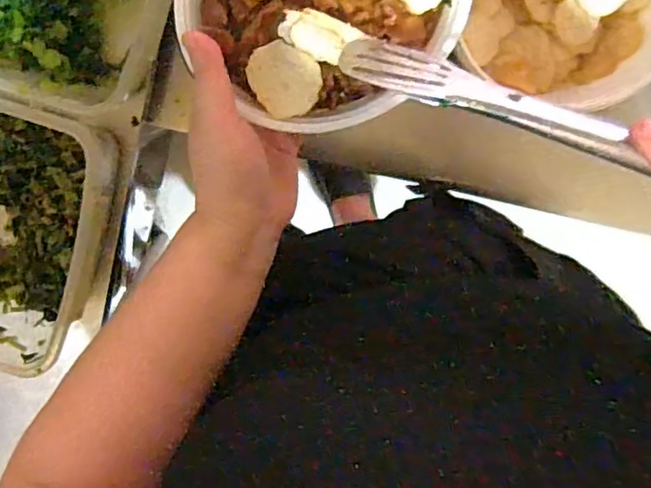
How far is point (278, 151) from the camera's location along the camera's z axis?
0.384 meters

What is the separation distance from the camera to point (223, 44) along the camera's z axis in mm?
321

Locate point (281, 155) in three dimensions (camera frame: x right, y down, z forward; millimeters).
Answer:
(-31, -60, 384)

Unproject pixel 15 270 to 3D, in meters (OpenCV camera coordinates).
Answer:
(-0.295, 0.027, 0.512)

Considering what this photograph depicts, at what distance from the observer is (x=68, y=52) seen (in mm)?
451

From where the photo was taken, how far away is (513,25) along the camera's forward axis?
527mm

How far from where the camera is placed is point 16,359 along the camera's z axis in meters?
0.443

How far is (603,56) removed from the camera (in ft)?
1.738

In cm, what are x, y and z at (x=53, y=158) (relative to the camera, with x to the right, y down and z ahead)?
(-23.7, -7.3, 46.4)

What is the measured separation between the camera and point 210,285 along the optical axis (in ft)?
1.118

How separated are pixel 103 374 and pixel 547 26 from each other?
451 mm

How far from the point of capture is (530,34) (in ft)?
1.721

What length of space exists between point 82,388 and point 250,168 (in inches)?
6.35

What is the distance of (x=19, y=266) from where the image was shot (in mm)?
505

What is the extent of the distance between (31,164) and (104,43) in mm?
125
